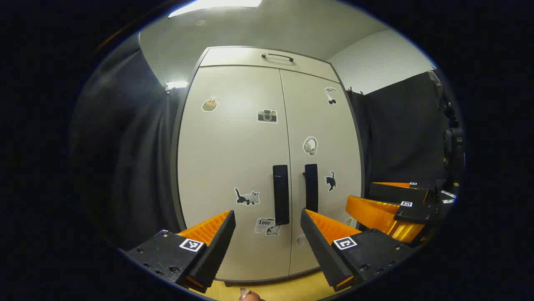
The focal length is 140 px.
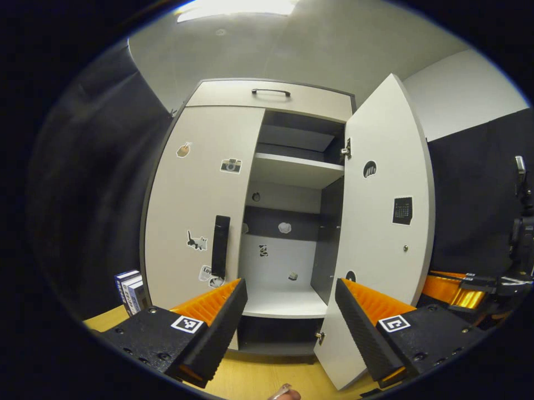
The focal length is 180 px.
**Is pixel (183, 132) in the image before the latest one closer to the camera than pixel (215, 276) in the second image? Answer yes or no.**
yes

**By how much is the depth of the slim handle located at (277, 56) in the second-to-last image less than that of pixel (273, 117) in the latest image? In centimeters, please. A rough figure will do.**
10 centimetres

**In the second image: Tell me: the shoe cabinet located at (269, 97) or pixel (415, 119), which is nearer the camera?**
pixel (415, 119)

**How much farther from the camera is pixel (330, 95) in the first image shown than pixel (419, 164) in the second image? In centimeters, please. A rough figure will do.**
21 centimetres

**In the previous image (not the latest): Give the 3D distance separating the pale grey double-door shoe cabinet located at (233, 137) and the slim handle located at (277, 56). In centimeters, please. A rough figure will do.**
about 38 centimetres

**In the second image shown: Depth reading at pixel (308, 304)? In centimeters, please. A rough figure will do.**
about 43 centimetres

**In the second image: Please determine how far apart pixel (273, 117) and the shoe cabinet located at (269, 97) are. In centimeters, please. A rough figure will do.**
about 7 centimetres

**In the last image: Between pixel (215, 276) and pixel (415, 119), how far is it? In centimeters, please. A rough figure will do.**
about 49 centimetres

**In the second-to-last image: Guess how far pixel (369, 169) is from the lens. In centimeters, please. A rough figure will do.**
about 89 centimetres

